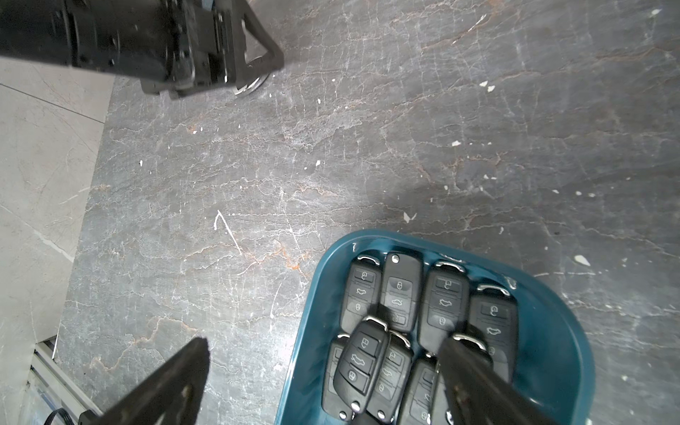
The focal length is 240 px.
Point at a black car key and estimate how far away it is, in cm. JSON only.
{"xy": [362, 288], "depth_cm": 21.8}
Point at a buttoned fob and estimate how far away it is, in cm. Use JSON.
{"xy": [388, 390], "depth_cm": 20.2}
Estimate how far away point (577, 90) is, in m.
0.19
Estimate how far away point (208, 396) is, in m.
0.30
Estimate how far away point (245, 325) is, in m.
0.29
